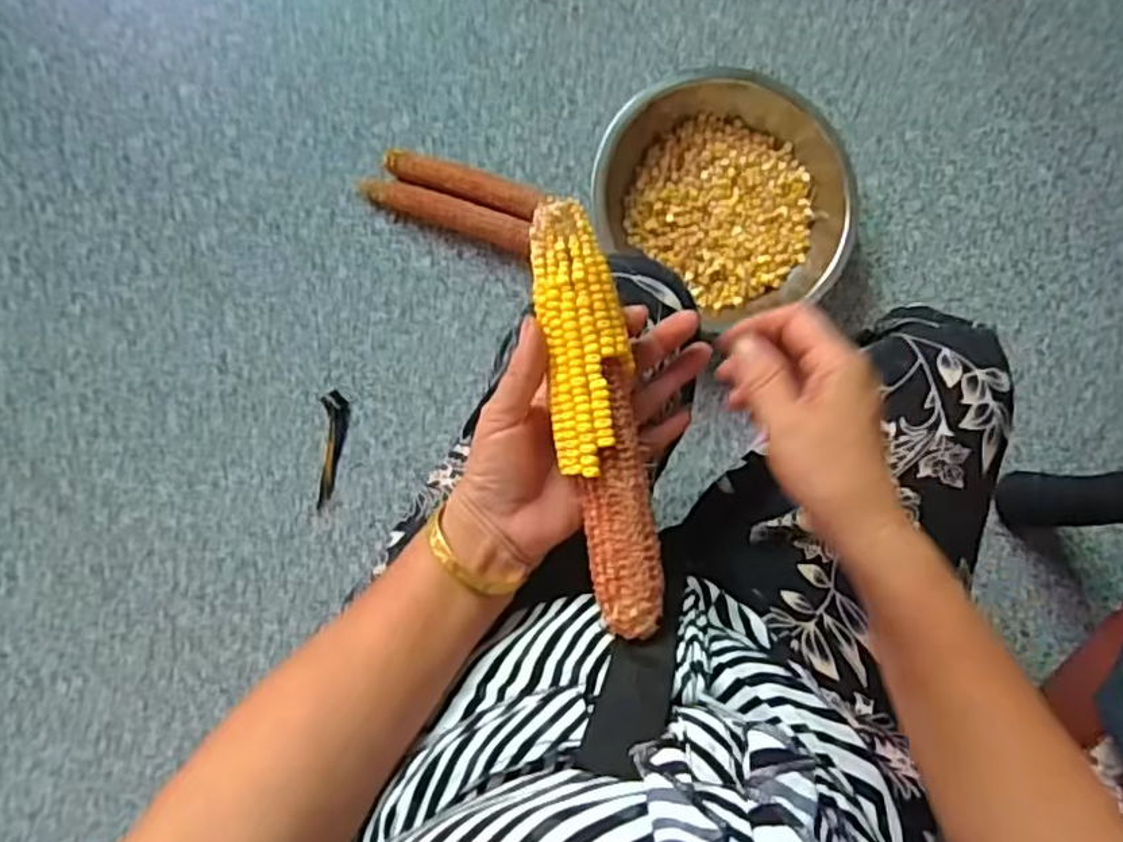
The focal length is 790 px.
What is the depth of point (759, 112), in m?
0.83
